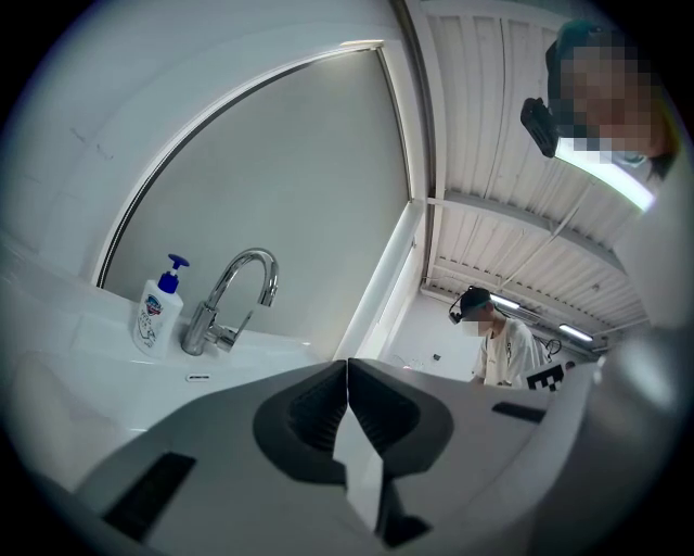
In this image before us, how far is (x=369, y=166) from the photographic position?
0.95m

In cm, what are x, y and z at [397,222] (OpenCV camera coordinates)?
(59.0, -66.3, 177.3)

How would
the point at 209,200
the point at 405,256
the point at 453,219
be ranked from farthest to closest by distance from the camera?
the point at 453,219, the point at 405,256, the point at 209,200

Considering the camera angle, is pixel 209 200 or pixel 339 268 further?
pixel 339 268

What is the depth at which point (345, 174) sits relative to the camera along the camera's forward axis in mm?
783

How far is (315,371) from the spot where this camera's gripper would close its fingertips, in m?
0.03

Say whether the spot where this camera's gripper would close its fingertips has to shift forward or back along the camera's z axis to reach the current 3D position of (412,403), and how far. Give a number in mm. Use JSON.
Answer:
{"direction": "back", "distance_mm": 53}

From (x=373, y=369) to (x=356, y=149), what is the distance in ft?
3.44

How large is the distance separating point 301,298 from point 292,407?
802 mm

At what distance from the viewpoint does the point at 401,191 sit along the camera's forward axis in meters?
1.58

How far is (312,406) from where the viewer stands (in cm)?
7.0

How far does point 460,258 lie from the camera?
289.0 cm

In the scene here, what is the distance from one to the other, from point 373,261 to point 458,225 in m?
1.75

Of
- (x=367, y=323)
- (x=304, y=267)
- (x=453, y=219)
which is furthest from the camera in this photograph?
(x=453, y=219)

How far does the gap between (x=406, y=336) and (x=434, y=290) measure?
56.74 inches

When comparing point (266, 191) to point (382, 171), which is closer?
point (266, 191)

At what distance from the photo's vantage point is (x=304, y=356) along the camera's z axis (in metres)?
0.64

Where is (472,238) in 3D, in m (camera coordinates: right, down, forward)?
(2.073, -0.679, 2.250)

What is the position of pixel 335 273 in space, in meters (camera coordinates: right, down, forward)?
(-0.068, -0.041, 1.038)

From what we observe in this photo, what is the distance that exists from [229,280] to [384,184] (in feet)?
4.35

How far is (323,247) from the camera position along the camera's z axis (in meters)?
0.85

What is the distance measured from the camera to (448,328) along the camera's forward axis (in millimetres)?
3790

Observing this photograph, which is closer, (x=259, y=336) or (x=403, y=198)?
(x=259, y=336)

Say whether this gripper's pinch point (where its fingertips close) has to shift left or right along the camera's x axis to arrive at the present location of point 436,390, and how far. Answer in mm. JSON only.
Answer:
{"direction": "right", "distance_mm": 34}

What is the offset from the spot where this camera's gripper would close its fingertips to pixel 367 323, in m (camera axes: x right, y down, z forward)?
(0.194, 0.368, 1.428)

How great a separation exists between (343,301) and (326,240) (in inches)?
22.44

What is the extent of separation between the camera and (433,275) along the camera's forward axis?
12.431 feet
